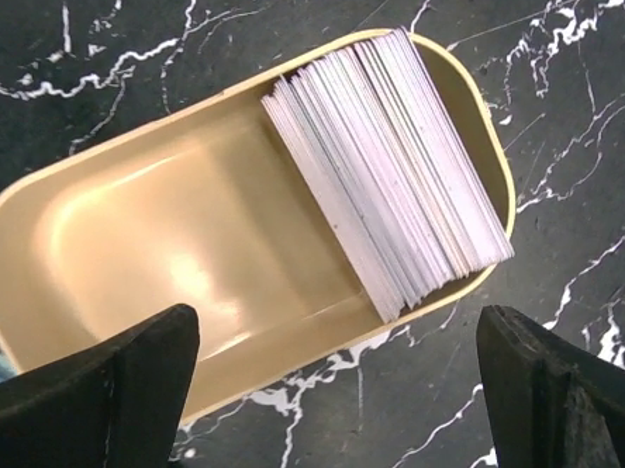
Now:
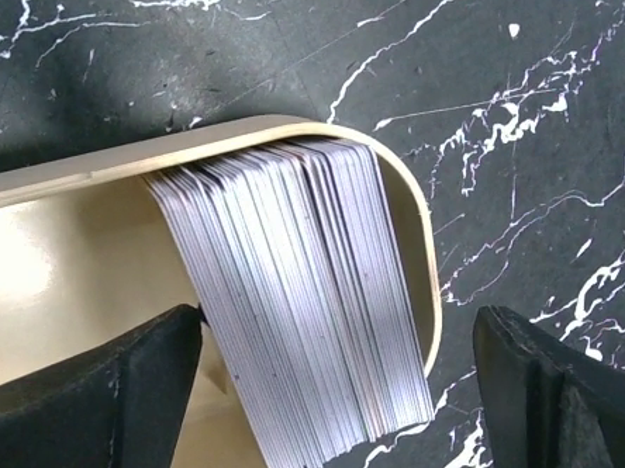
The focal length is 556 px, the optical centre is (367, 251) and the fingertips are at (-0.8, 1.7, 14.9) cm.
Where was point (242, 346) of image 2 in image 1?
[333, 195]
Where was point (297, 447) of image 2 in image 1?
[394, 282]
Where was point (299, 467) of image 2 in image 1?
[398, 300]
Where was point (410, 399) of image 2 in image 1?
[488, 235]
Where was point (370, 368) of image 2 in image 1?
[443, 208]
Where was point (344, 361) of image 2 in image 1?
[418, 202]
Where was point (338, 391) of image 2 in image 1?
[419, 229]
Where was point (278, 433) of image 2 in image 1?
[375, 270]
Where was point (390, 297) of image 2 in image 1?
[447, 146]
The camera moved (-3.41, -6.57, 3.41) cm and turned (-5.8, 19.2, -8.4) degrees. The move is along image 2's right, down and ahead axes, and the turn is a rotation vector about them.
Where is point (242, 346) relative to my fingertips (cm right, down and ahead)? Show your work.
Match in image 1: (333, 195)
Lens distortion: small
With the camera's turn undone = (333, 195) rotated by (5.8, -19.2, 8.4) degrees = (147, 111)
Disparity in y = 111 - 346 = -235 px
Pixels from centre = 111 - 251 = -140 px
Depth = (focal length * move down - pixels from centre * move ahead) / disparity = (556 * (-6.57) - (-140) * 3.41) / (-235) = (-3652.92 - (-477.4)) / (-235) = -3175.52 / (-235) = 13.5 cm
Right of the camera = (x - centre x) * depth / focal length = (242 - 367) * 13.5 / 556 = -3.0 cm
Down from the camera = (y - centre y) * depth / focal length = (346 - 251) * 13.5 / 556 = 2.3 cm
From the fingertips = (right, down, depth) - fingertips = (-3.0, 2.3, 13.5) - (-0.8, 1.7, 14.9) = (-2.2, 0.6, -1.4) cm
Is that point where the fingertips would close? maybe
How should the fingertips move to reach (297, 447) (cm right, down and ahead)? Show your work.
Match in image 1: (394, 282)
Lens distortion: small
With the camera's turn undone = (394, 282) rotated by (5.8, -19.2, 8.4) degrees = (203, 215)
Disparity in y = 215 - 447 = -232 px
Pixels from centre = 215 - 251 = -36 px
Depth = (focal length * move down - pixels from centre * move ahead) / disparity = (556 * (-6.57) - (-36) * 3.41) / (-232) = (-3652.92 - (-122.76)) / (-232) = -3530.16 / (-232) = 15.2 cm
Right of the camera = (x - centre x) * depth / focal length = (297 - 367) * 15.2 / 556 = -1.9 cm
Down from the camera = (y - centre y) * depth / focal length = (447 - 251) * 15.2 / 556 = 5.4 cm
From the fingertips = (right, down, depth) - fingertips = (-1.9, 5.4, 15.2) - (-0.8, 1.7, 14.9) = (-1.1, 3.7, 0.3) cm
Is that point where the fingertips would close? no
